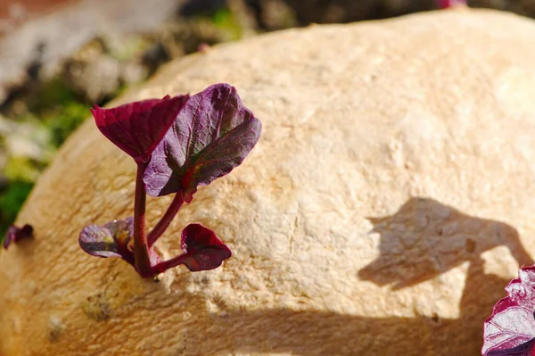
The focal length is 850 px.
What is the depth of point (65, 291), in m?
0.17
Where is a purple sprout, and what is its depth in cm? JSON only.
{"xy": [173, 168], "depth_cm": 14.3}
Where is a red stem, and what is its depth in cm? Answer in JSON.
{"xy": [141, 226], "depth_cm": 15.0}
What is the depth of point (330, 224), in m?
0.17
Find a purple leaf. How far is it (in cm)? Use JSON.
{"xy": [202, 143], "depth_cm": 14.4}
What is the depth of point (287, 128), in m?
0.17
